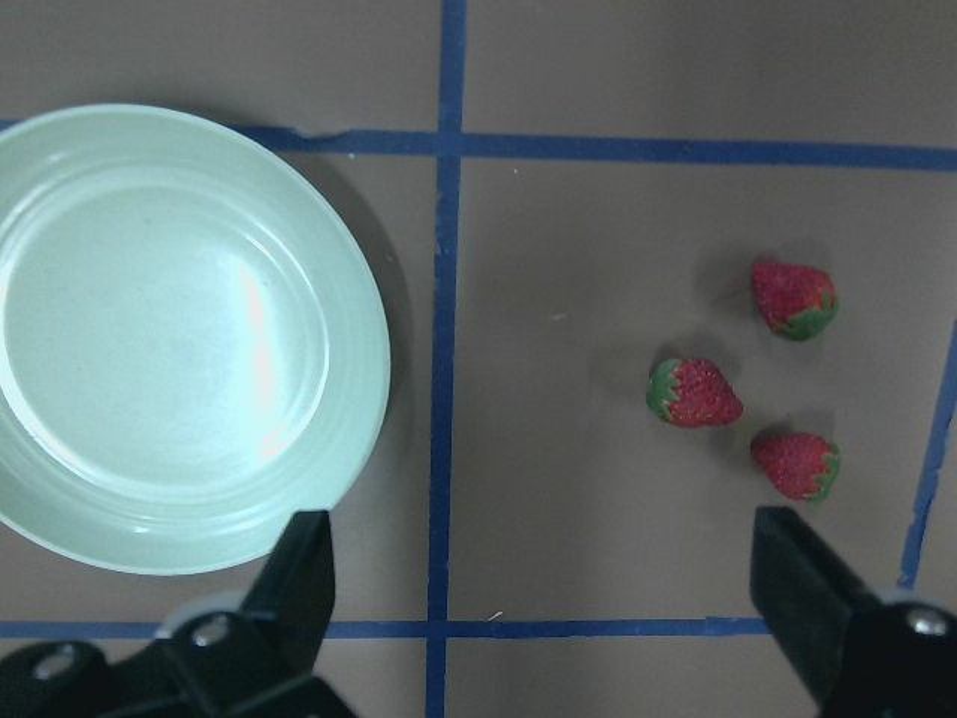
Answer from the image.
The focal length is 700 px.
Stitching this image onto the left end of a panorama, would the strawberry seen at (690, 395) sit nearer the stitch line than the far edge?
Yes
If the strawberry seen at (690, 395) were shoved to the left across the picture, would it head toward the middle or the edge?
The middle
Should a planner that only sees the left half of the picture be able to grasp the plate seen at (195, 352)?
Yes
